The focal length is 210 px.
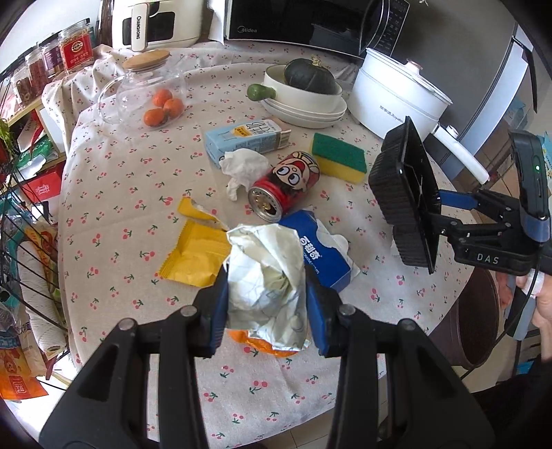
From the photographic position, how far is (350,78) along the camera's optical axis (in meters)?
0.49

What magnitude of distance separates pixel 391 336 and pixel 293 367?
0.14 metres

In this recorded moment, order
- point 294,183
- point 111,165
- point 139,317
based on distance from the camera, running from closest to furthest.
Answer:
point 139,317 < point 294,183 < point 111,165

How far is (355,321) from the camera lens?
0.07 metres

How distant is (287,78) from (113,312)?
1.436 feet

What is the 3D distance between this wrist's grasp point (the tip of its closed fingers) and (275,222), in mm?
114

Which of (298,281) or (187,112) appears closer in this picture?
(298,281)

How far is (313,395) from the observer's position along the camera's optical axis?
0.487 feet

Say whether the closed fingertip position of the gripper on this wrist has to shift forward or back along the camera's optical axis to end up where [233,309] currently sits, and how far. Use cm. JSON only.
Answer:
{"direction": "back", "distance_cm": 2.6}

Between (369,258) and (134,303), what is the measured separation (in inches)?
10.96

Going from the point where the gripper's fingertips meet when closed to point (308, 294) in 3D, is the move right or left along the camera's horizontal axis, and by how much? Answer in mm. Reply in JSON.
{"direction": "right", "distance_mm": 20}

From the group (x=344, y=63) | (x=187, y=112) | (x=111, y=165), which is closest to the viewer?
(x=111, y=165)

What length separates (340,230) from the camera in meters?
0.26

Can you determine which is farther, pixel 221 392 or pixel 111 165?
pixel 111 165

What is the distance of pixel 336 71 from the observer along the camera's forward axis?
0.47 meters

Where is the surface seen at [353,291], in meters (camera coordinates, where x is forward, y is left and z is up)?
(0.219, -0.099, -0.085)

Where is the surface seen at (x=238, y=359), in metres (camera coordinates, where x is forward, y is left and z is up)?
(0.166, 0.026, -0.133)

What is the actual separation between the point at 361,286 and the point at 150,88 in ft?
1.40

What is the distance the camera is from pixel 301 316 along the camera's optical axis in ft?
0.36

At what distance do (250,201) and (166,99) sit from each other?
273mm

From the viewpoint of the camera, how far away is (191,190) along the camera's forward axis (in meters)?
0.26

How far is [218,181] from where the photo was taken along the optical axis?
270mm

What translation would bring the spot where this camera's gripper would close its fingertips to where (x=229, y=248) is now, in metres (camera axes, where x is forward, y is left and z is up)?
(0.066, 0.035, 0.005)

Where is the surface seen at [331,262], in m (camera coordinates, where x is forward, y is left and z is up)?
(0.210, -0.067, -0.047)

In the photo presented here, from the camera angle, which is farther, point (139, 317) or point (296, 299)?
point (139, 317)

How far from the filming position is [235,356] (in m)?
0.17

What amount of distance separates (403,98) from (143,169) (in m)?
0.47
